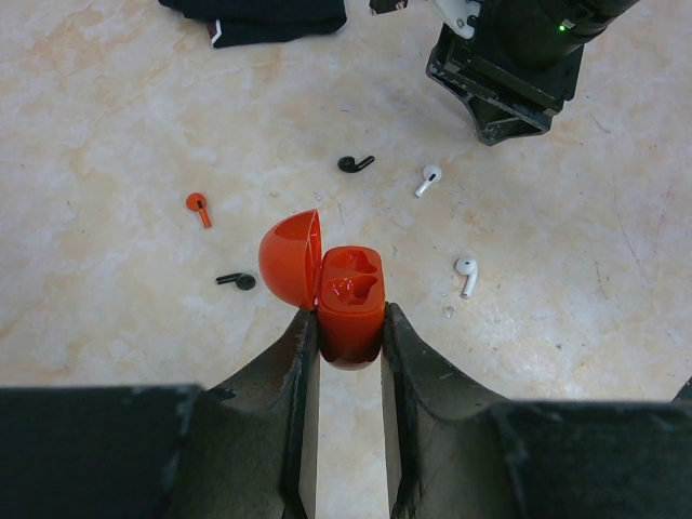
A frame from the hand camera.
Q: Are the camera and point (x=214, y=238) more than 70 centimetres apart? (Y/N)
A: N
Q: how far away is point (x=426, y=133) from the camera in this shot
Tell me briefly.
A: Depth: 38.7 centimetres.
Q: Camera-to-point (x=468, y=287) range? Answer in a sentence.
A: I'd estimate 34.0 centimetres.
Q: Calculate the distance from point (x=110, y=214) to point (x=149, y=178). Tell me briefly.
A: Around 4.5 centimetres, point to point.
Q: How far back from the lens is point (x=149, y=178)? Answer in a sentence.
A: The depth is 37.1 centimetres.
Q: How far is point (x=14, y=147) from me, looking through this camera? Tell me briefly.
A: About 37.9 centimetres from the camera.
